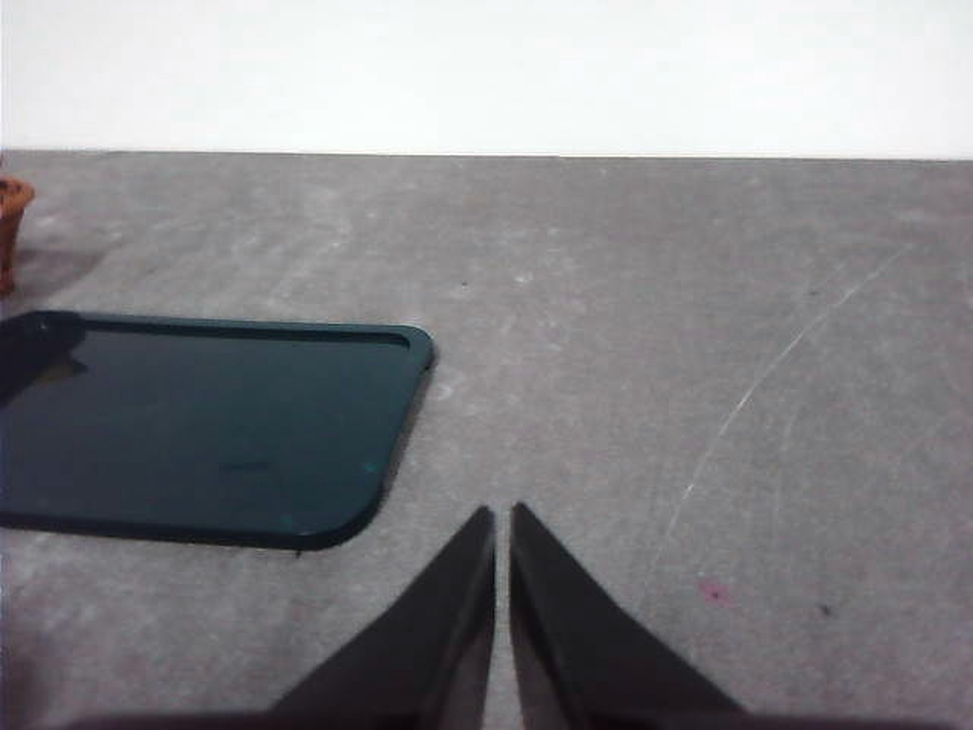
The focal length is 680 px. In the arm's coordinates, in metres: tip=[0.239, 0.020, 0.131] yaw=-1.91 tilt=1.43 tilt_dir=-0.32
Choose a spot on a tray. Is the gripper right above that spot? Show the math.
Tray: at (199, 428)
Where the gripper would land: below the picture
Offset right in the picture ≈ -0.153 m
Offset up in the picture ≈ 0.180 m
Picture right, in the arm's axes = (cos(yaw), sin(yaw)) = (cos(-1.91), sin(-1.91)) = (-0.333, -0.943)
Picture up, in the arm's axes = (-sin(yaw), cos(yaw)) = (0.943, -0.333)
Move = offset right × picture right + offset up × picture up = -0.153 × (-0.333, -0.943) + 0.180 × (0.943, -0.333) = (0.221, 0.084) m
Goal = tip + move = (0.239, 0.020) + (0.221, 0.084) = (0.460, 0.104) m
Length of the move = √(0.221² + 0.084²) = 0.236 m
Lined up (within 0.02 m)? 0.236 ≥ 0.02, so no
